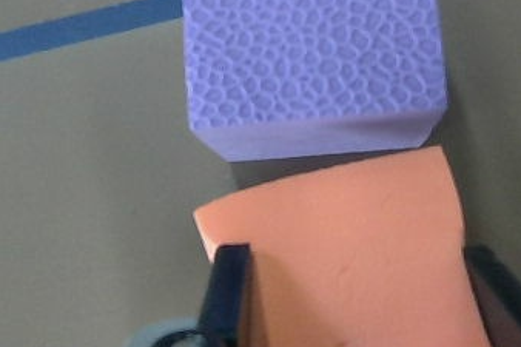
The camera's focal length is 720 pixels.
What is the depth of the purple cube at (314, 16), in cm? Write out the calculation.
Actual span ≈ 5.8 cm
Opposite edges: (184, 26), (437, 7)
Apparent span = √((437 − 184)² + (26 − 7)²) = 254 px
Depth = focal length × actual span / apparent span = 720 × 5.8 / 254 = 16.4 cm
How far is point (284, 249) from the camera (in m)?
0.153
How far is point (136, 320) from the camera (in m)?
0.213
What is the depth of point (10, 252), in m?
0.219
